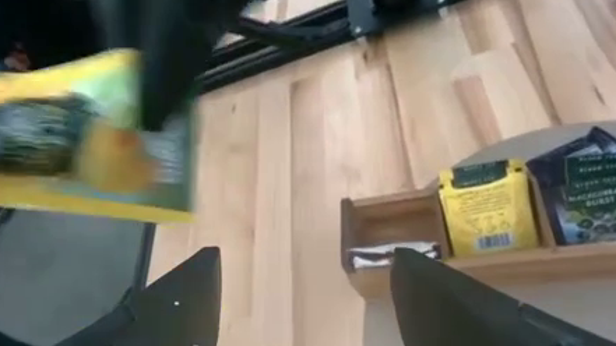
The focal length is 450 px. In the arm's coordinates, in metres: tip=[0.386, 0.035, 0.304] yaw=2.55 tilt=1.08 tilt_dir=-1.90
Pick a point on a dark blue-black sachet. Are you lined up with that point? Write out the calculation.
Dark blue-black sachet: pixel (594, 193)
Spot straight below the gripper: below the image
Offset right in the image ≈ 0.136 m
Offset up in the image ≈ 0.151 m
Image right, in the arm's axes = (cos(yaw), sin(yaw)) = (cos(2.55), sin(2.55)) = (-0.830, 0.558)
Image up, in the arm's axes = (-sin(yaw), cos(yaw)) = (-0.558, -0.830)
Move = offset right × image right + offset up × image up = 0.136 × (-0.830, 0.558) + 0.151 × (-0.558, -0.830) = (-0.197, -0.049) m
Goal = tip + move = (0.386, 0.035) + (-0.197, -0.049) = (0.189, -0.014) m
Length of the move = √((-0.197)² + (-0.049)²) = 0.203 m
Lined up (within 0.02 m)? 0.203 ≥ 0.02, so no
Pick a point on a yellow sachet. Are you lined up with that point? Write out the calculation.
Yellow sachet: pixel (484, 208)
Spot straight below the gripper: below the image
Offset right in the image ≈ 0.060 m
Offset up in the image ≈ 0.166 m
Image right, in the arm's axes = (cos(yaw), sin(yaw)) = (cos(2.55), sin(2.55)) = (-0.830, 0.558)
Image up, in the arm's axes = (-sin(yaw), cos(yaw)) = (-0.558, -0.830)
Move = offset right × image right + offset up × image up = 0.060 × (-0.830, 0.558) + 0.166 × (-0.558, -0.830) = (-0.142, -0.104) m
Goal = tip + move = (0.386, 0.035) + (-0.142, -0.104) = (0.244, -0.069) m
Length of the move = √((-0.142)² + (-0.104)²) = 0.176 m
Lined up (within 0.02 m)? 0.176 ≥ 0.02, so no
